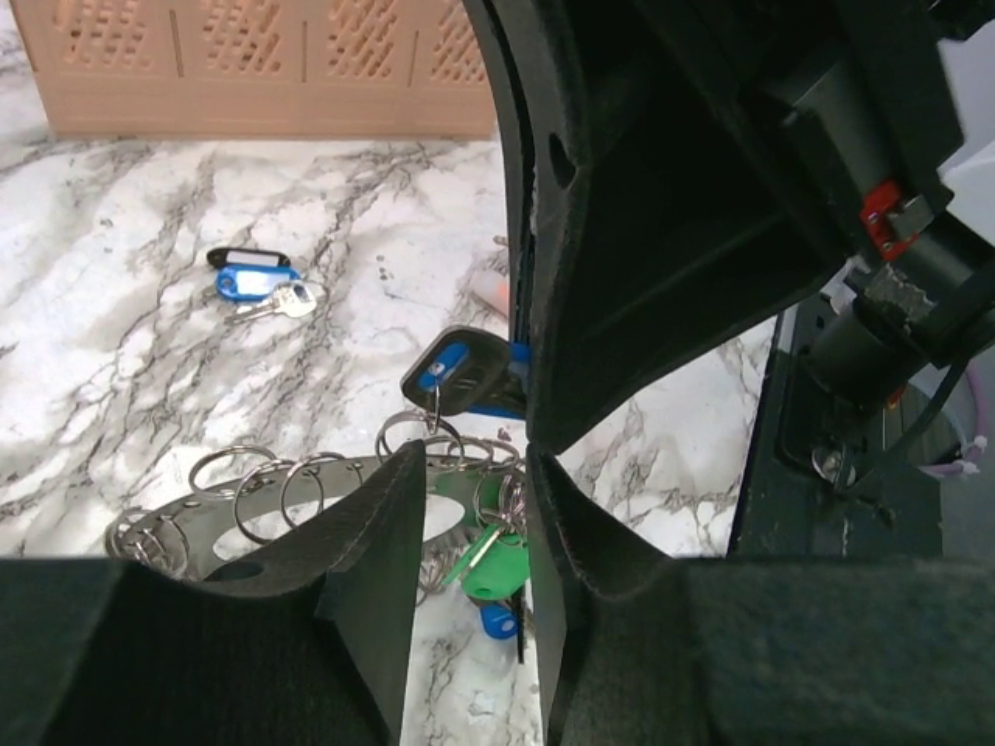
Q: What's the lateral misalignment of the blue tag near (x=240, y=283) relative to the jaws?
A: left 0.148 metres
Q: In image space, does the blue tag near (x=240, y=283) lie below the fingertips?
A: no
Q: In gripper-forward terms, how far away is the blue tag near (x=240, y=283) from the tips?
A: 0.193 metres
